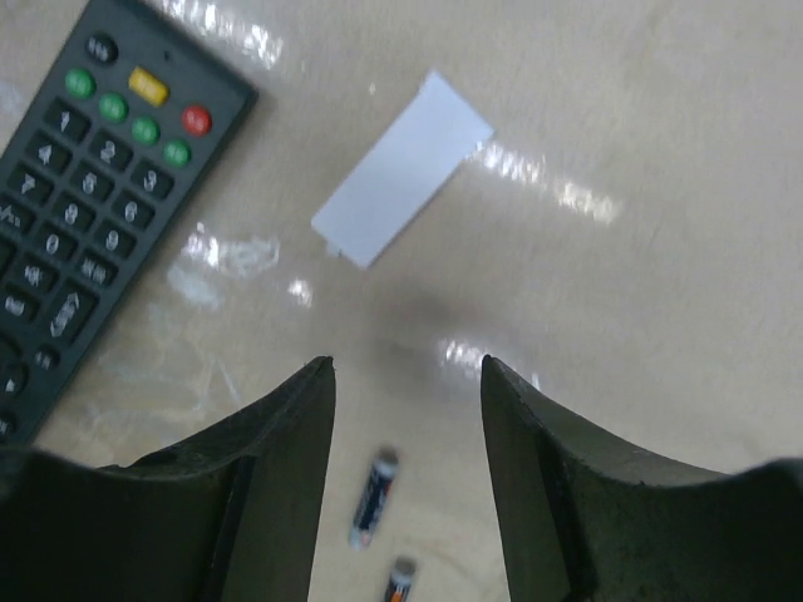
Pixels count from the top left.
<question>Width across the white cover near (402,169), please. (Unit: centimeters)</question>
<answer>2.5 centimeters.</answer>
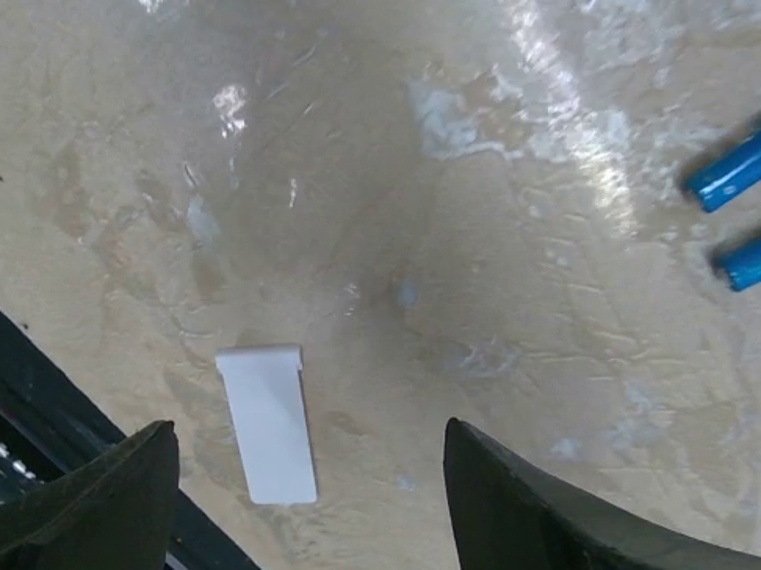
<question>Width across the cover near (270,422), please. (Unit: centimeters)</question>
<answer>2.5 centimeters.</answer>
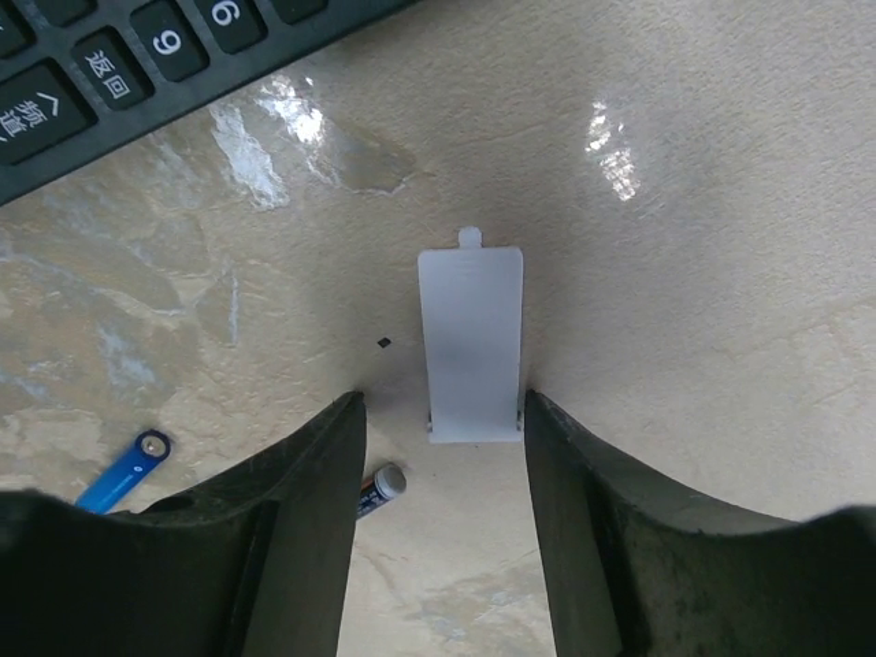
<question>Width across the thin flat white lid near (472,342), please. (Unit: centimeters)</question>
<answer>2.5 centimeters.</answer>
